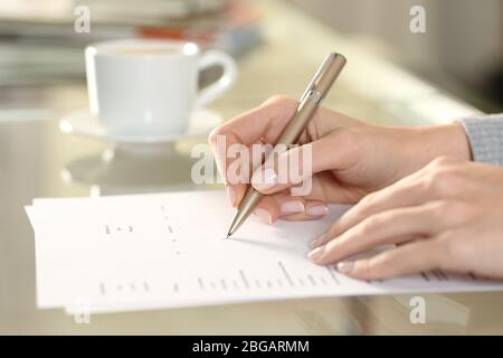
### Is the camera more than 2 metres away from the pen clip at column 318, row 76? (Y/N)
N

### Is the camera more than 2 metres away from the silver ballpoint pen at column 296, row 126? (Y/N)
N

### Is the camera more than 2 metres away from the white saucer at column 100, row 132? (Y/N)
N

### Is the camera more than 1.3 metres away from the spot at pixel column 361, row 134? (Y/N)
N

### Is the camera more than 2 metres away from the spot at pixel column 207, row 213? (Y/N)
N

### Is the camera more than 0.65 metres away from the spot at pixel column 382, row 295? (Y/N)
Y

